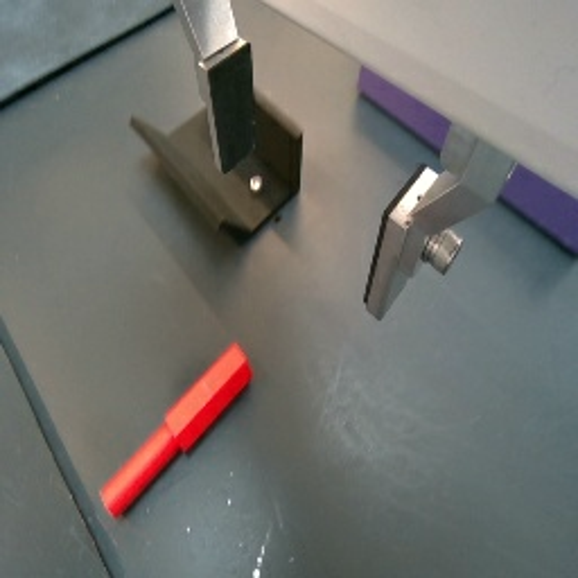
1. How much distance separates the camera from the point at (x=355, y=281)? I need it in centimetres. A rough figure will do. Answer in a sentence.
Looking through the camera, the point at (x=355, y=281) is about 27 cm away.
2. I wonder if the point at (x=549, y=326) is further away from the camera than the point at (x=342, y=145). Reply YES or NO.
NO
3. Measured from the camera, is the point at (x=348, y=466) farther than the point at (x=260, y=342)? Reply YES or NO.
NO
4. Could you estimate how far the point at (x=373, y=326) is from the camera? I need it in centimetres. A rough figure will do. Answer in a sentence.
The point at (x=373, y=326) has a depth from the camera of 26 cm.
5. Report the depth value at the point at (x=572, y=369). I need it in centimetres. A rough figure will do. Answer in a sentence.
The image puts the point at (x=572, y=369) at a depth of 25 cm.
